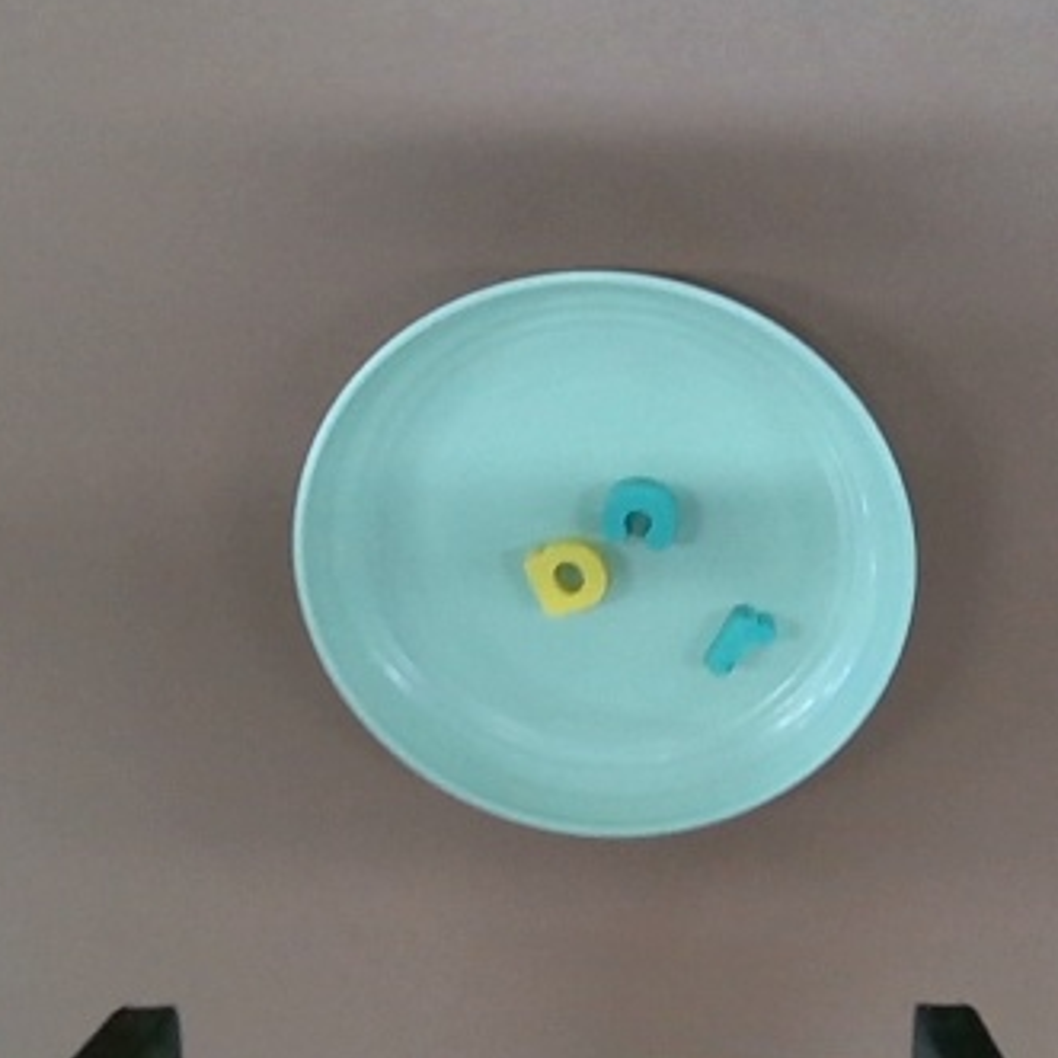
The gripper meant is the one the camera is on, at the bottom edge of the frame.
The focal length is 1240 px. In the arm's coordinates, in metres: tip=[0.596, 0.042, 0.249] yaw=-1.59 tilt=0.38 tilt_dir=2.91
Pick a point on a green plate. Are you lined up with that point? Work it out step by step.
Green plate: at (474, 445)
Spot straight below the gripper: (658, 405)
Offset right in the picture ≈ -0.059 m
Offset up in the picture ≈ -0.013 m
Picture right, in the arm's axes = (cos(yaw), sin(yaw)) = (cos(-1.59), sin(-1.59)) = (-0.019, -1.000)
Picture up, in the arm's axes = (-sin(yaw), cos(yaw)) = (1.000, -0.019)
Move = offset right · picture right + offset up · picture up = -0.059 · (-0.019, -1.000) + (-0.013) · (1.000, -0.019) = (-0.012, 0.059) m
New position = tip + move = (0.596, 0.042) + (-0.012, 0.059) = (0.584, 0.101) m
Length of the move = √((-0.012)² + 0.059²) = 0.060 m
Lined up (within 0.02 m)? 0.060 ≥ 0.02, so no
